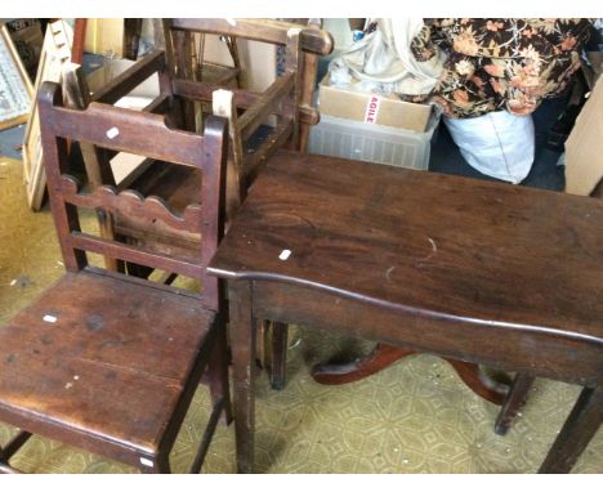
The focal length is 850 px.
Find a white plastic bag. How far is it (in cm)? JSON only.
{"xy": [496, 143], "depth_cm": 317.5}
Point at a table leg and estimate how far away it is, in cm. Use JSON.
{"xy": [394, 354], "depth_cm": 230.5}
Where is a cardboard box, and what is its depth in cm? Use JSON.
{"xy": [373, 108], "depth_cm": 305.7}
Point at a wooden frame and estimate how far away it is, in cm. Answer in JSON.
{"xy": [32, 130], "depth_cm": 299.9}
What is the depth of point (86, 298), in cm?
205.9
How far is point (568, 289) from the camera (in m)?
1.75
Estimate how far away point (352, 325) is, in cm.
180.8
